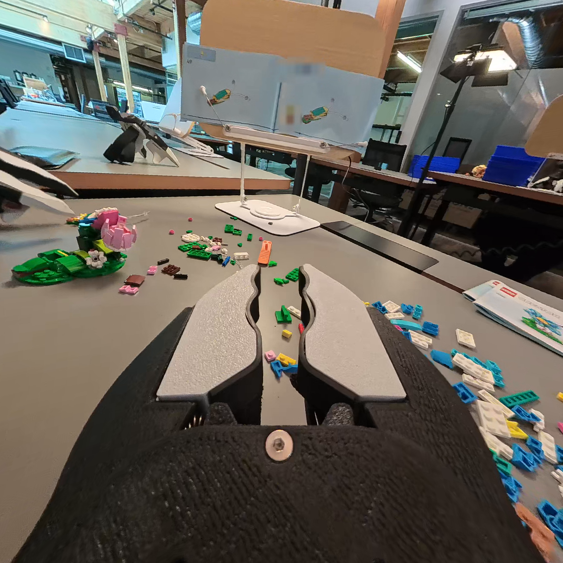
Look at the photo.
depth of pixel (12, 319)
206 millimetres.
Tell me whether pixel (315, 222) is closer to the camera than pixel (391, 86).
Yes.
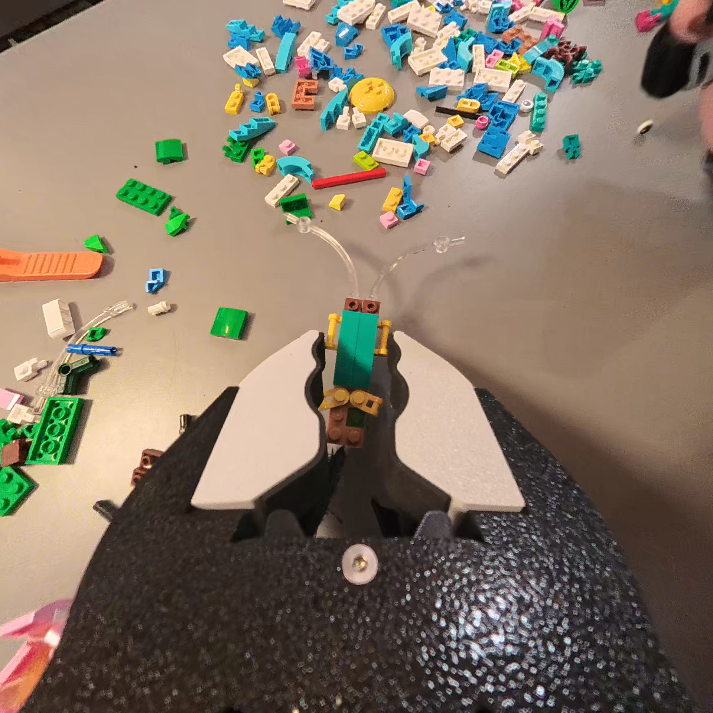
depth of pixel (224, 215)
188 millimetres.
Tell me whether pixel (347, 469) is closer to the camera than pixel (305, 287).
Yes.
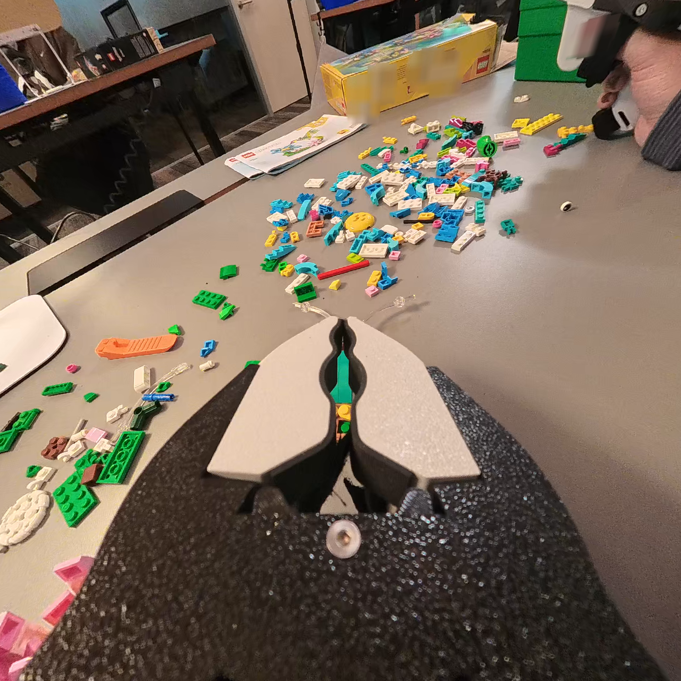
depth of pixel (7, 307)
348 millimetres.
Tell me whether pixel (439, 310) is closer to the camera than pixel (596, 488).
No.
